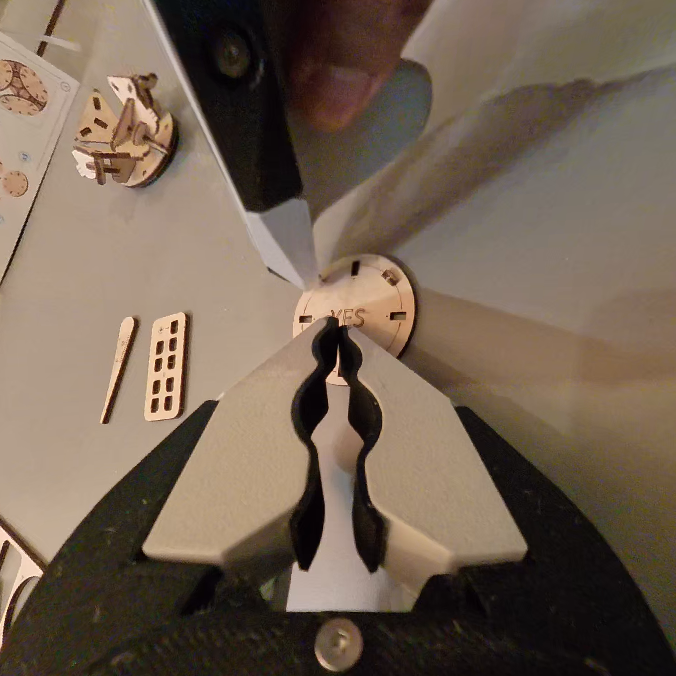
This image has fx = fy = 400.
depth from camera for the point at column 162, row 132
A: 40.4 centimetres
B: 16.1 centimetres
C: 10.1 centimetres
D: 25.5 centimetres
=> D
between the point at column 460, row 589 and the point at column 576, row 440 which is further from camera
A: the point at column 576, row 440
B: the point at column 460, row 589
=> A
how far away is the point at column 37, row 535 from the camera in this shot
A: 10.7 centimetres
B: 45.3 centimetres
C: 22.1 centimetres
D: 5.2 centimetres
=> C
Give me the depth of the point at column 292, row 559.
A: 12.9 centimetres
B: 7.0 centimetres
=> B
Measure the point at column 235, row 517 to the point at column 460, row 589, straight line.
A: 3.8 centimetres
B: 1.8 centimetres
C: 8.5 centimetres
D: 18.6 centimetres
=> A
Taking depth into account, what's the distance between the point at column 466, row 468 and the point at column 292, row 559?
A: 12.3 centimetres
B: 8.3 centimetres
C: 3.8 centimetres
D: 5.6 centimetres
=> C
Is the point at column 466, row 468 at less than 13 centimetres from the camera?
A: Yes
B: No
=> A
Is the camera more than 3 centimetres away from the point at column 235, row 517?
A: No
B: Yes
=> B
